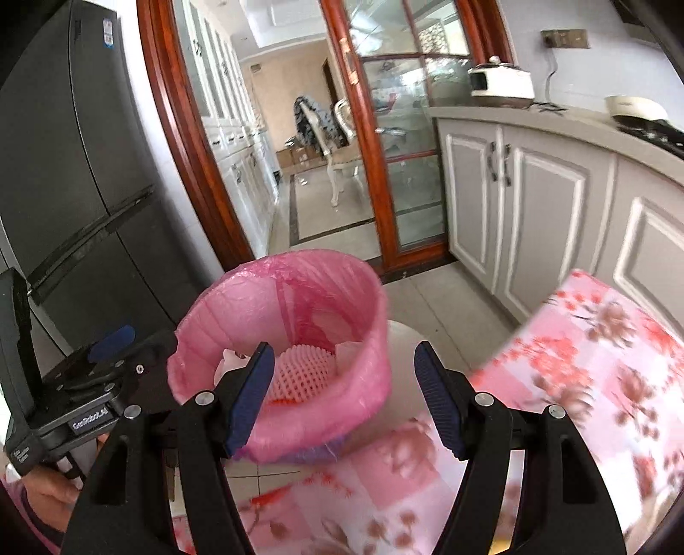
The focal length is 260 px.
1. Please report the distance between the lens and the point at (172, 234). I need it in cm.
It's roughly 87.9 centimeters from the lens.
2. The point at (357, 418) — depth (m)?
Looks like 0.199 meters.
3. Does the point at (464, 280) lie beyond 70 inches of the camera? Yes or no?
No
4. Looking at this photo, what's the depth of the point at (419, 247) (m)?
The point at (419, 247) sits about 1.330 meters away.
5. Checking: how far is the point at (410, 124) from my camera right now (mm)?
Around 1031 millimeters.
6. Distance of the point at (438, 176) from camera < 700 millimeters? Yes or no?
No
